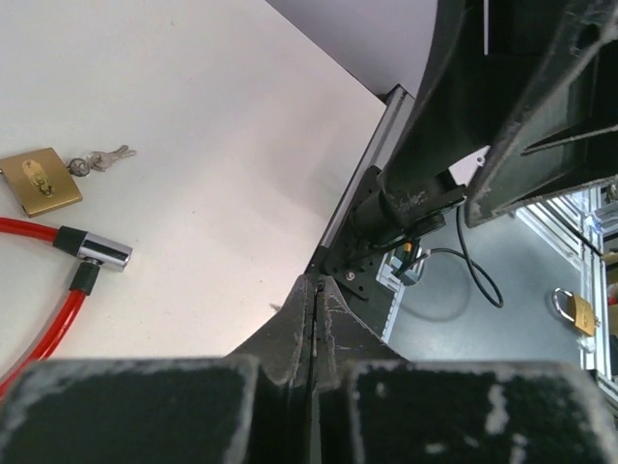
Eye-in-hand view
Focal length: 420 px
- depth reading for pixel [477, 176]: 16.4 centimetres
- estimated depth of pixel [441, 352]: 53.8 centimetres
- pixel [136, 194] compared to pixel [413, 39], nearer: Pixel [136, 194]
- pixel [130, 101] depth: 45.9 centimetres
- pixel [212, 121] z-depth: 50.4 centimetres
- distance camera to pixel [469, 92]: 21.1 centimetres
- d(pixel [477, 176], pixel [441, 352]): 42.9 centimetres
